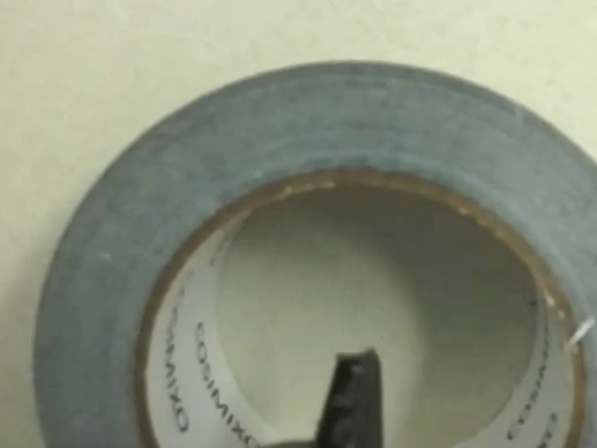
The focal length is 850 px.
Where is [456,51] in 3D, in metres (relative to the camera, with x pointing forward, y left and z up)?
(0.197, -0.037, 0.040)

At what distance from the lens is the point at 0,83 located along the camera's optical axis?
0.211 meters

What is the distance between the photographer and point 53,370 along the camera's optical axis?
176 millimetres

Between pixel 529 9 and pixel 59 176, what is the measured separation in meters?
0.117

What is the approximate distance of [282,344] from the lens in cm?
20.9

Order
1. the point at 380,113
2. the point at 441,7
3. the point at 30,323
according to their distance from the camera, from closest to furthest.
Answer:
the point at 380,113, the point at 441,7, the point at 30,323

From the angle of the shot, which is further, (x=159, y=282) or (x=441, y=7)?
(x=441, y=7)

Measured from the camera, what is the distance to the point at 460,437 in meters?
0.205

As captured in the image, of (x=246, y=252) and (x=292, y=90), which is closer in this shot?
(x=292, y=90)

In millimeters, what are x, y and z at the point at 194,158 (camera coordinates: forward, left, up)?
(167, 19, 12)

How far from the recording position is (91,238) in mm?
172

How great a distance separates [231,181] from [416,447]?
0.086 metres

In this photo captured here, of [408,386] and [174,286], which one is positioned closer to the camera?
[174,286]

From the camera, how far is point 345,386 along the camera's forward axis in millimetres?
141

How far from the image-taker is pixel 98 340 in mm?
173

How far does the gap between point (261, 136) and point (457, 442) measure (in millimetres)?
94

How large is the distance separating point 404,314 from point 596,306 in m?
0.059

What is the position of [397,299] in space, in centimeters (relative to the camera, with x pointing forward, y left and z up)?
(20.3, -2.4, -1.8)

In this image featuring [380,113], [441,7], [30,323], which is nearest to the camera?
[380,113]

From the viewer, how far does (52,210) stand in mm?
214

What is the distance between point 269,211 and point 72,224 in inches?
1.89

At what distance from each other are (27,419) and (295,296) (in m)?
0.074

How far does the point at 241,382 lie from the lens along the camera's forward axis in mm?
212
